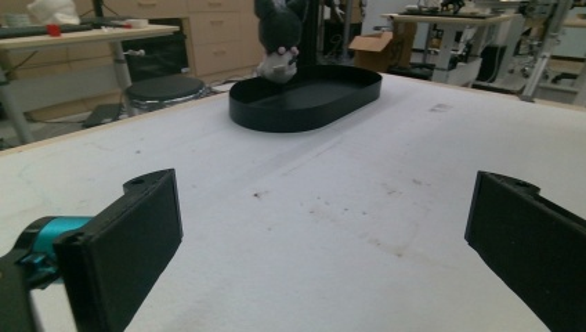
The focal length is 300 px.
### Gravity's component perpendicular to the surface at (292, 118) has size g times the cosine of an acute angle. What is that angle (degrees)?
88°

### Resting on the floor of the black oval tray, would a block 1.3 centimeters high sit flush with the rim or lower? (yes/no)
Yes

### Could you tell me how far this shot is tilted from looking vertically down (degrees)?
60°

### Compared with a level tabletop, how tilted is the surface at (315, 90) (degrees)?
1°

